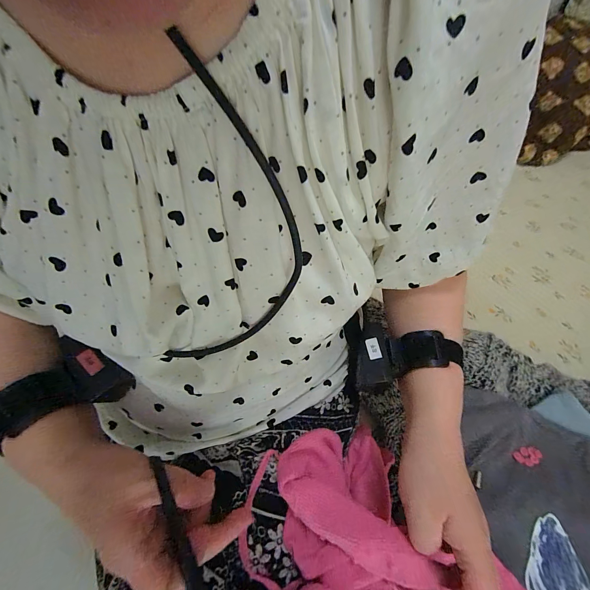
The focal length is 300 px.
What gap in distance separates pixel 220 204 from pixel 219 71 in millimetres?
62

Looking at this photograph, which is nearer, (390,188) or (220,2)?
(220,2)

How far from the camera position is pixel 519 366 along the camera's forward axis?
0.437m

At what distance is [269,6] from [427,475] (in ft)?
1.002

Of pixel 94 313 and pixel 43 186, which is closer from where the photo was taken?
pixel 43 186

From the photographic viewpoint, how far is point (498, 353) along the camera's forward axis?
433 mm

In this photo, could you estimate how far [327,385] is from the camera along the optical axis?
0.336 meters

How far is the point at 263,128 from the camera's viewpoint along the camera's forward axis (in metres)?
0.155

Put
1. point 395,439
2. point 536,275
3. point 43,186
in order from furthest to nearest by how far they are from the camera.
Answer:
point 536,275 > point 395,439 > point 43,186

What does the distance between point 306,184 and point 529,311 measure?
0.597 m

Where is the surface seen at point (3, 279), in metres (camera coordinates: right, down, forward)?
(-0.211, -0.011, 0.218)

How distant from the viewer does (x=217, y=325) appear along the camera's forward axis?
22.5cm

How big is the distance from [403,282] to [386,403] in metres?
0.208

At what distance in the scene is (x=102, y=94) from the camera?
0.147 meters

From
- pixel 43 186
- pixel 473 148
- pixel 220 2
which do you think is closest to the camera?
pixel 220 2

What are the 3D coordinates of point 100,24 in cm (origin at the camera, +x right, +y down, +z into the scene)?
(-9.1, -12.7, 14.0)

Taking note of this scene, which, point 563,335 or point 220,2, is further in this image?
point 563,335

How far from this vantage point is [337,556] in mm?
246

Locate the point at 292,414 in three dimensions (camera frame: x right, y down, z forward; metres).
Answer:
(-0.003, 0.125, 0.314)

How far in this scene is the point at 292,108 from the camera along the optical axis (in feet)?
0.492

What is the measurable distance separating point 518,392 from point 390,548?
0.317 metres

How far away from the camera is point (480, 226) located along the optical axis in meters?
0.239

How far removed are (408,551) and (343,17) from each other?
0.341 meters
